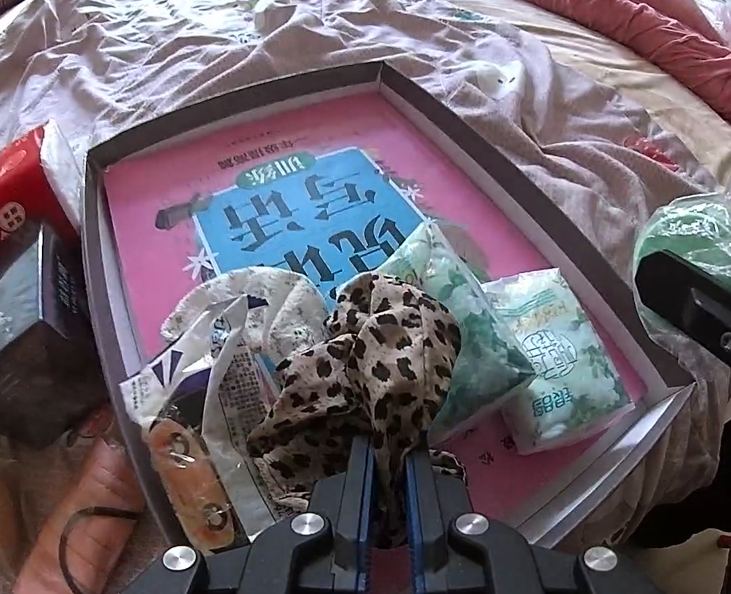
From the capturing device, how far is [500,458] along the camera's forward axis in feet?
0.521

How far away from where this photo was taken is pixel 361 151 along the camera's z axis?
25.9cm

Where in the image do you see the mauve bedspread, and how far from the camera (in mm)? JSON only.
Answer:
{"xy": [261, 13], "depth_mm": 401}

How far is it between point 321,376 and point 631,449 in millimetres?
138

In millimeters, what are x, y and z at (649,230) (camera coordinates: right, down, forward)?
(87, -23, 106)

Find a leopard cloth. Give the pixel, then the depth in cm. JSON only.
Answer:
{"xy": [376, 351], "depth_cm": 11.1}

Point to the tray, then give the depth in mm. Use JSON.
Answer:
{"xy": [538, 195], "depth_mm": 212}

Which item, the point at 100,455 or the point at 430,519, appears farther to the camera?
the point at 100,455

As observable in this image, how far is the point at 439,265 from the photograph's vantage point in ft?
0.500

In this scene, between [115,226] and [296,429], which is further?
[115,226]

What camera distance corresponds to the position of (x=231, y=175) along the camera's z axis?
24.0 centimetres

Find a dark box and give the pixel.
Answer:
(11, 344)

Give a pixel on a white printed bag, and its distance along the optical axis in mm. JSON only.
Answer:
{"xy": [221, 378], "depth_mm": 118}

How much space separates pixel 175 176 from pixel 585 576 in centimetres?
27.2

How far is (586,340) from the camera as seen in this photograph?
161 millimetres

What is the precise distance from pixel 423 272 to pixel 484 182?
12.5cm

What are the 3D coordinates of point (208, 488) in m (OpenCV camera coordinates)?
(-0.047, 0.055, 0.107)

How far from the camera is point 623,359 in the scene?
0.615 feet

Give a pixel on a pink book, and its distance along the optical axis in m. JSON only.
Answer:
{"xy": [288, 168], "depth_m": 0.246}

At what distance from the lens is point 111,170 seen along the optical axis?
226mm

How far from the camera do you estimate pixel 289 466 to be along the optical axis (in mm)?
111

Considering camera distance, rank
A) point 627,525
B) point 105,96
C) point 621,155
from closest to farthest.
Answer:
point 627,525
point 621,155
point 105,96

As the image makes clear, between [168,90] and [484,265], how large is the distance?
1.008 ft
